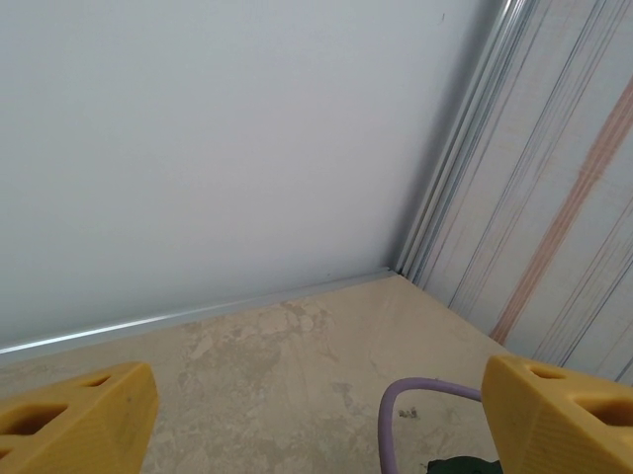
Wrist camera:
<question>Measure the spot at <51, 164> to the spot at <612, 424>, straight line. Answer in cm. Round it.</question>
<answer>Just about 54 cm.</answer>
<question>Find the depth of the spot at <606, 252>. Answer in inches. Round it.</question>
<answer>About 26 in.</answer>
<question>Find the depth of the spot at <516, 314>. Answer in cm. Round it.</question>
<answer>About 78 cm from the camera.</answer>
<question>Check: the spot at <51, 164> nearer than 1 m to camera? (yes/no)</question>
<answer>Yes.</answer>
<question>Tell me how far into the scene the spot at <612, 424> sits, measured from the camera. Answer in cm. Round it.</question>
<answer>I'd estimate 7 cm.</answer>
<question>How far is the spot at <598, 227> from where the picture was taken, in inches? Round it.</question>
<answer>Roughly 26 in.</answer>
